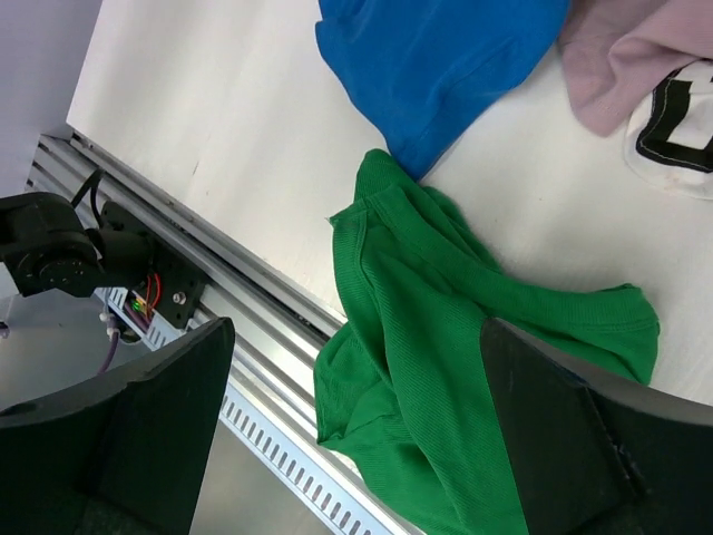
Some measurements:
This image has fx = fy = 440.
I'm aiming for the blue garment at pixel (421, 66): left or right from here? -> right
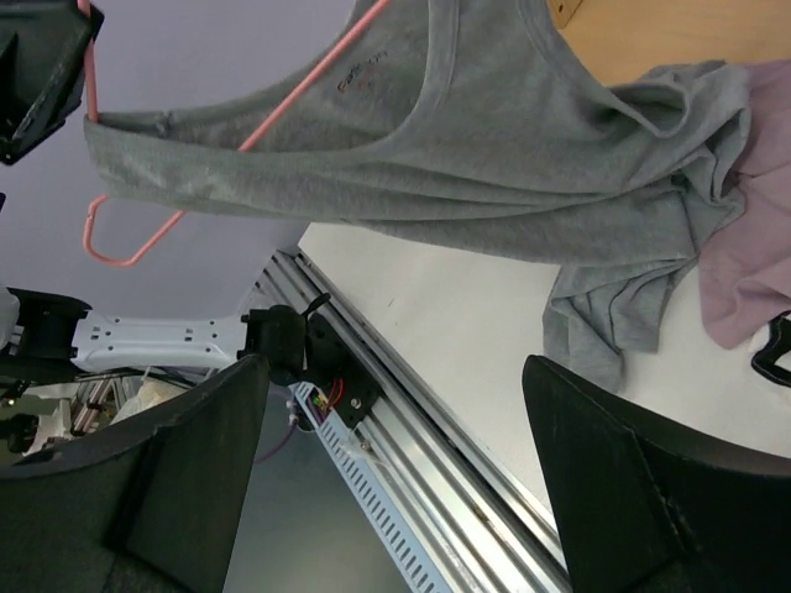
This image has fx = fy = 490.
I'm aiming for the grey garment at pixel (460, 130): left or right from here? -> right
